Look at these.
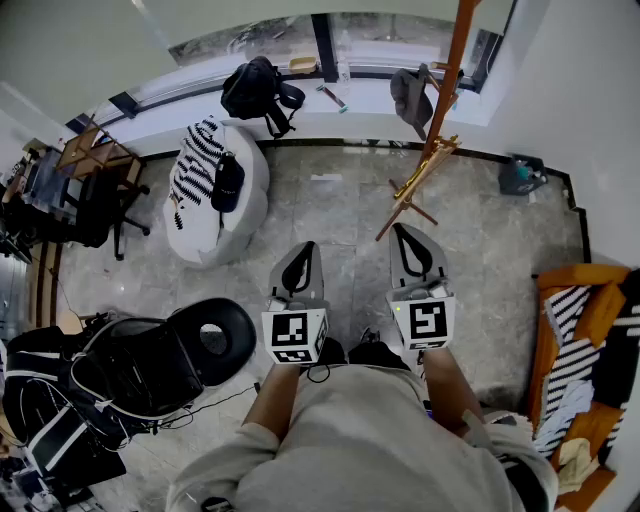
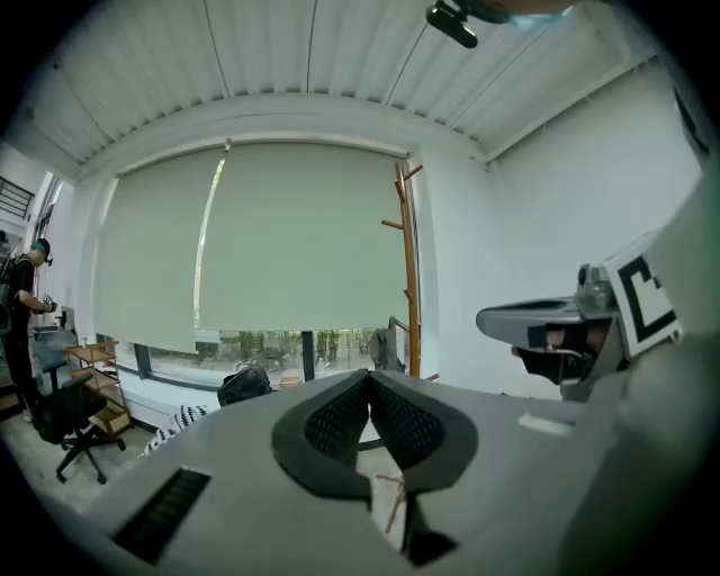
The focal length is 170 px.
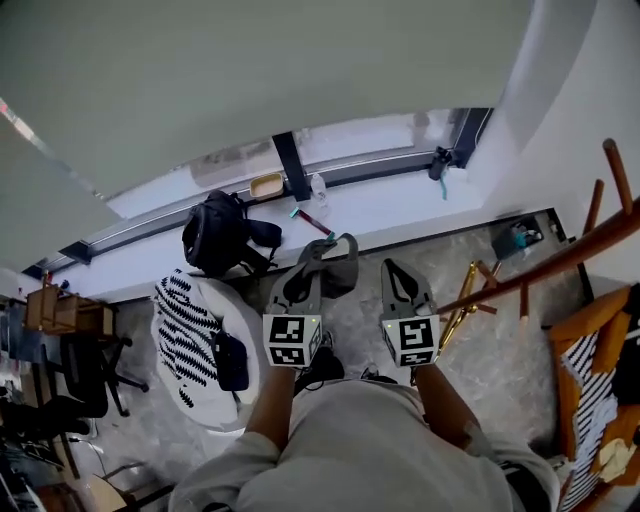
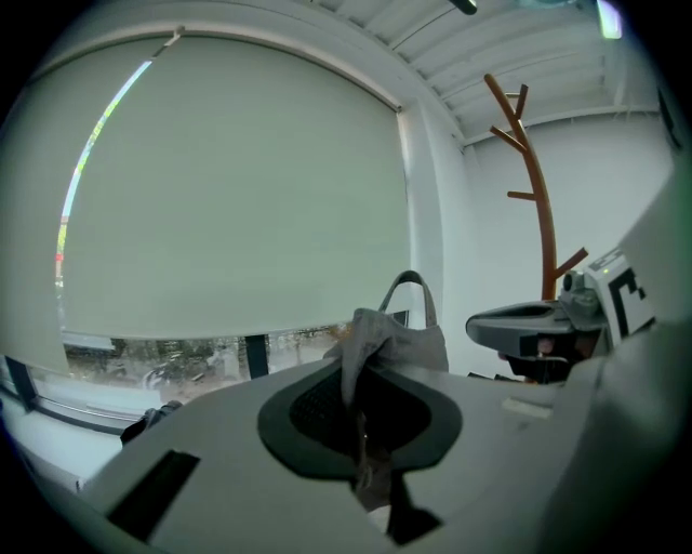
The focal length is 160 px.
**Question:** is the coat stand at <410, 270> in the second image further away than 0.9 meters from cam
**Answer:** no

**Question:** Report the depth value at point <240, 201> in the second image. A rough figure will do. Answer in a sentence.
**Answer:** The camera is 1.1 meters from point <240, 201> in the second image.

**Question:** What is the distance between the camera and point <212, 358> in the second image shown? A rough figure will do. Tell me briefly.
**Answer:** About 1.2 meters.

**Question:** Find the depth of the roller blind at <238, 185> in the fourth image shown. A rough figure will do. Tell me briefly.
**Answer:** Roughly 0.5 meters from the viewpoint.

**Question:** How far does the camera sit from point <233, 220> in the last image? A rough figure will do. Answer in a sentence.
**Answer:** I'd say 0.5 meters.

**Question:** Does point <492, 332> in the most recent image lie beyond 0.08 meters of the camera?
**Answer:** yes

